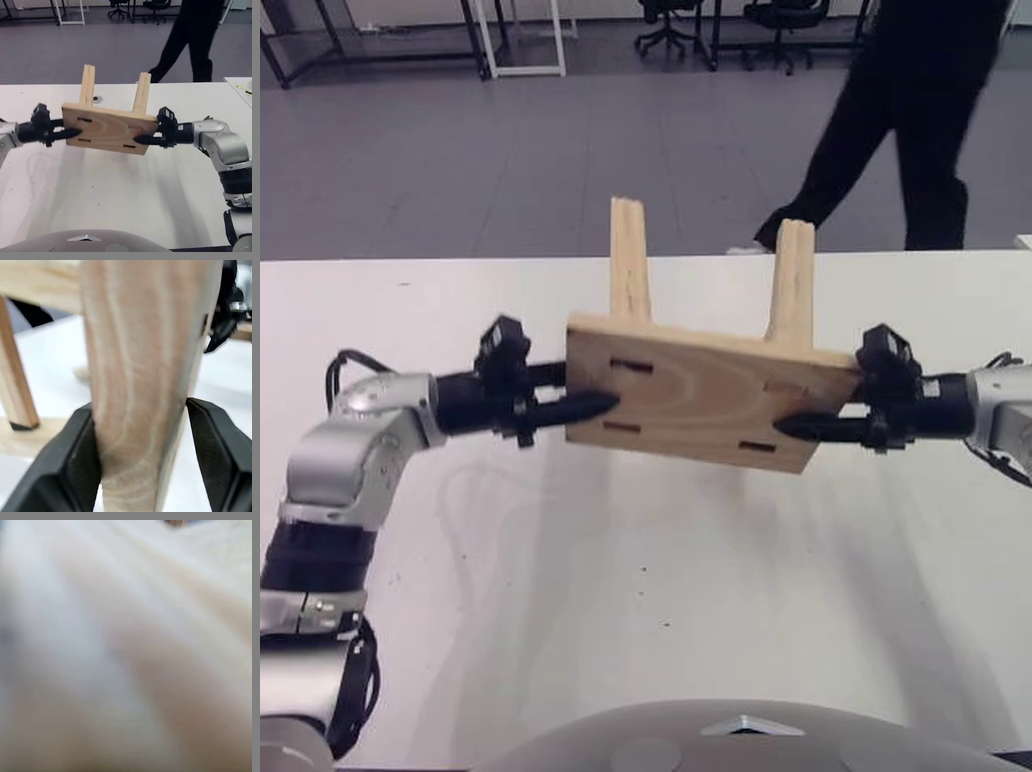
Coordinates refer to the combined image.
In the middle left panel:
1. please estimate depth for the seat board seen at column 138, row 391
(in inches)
approx. 2.4 inches
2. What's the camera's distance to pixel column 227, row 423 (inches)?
approx. 2.3 inches
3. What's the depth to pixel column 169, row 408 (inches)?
approx. 2.4 inches
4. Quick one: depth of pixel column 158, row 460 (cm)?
approx. 6.8 centimetres
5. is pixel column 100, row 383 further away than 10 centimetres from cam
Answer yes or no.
no
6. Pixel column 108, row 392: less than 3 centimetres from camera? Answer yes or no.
no
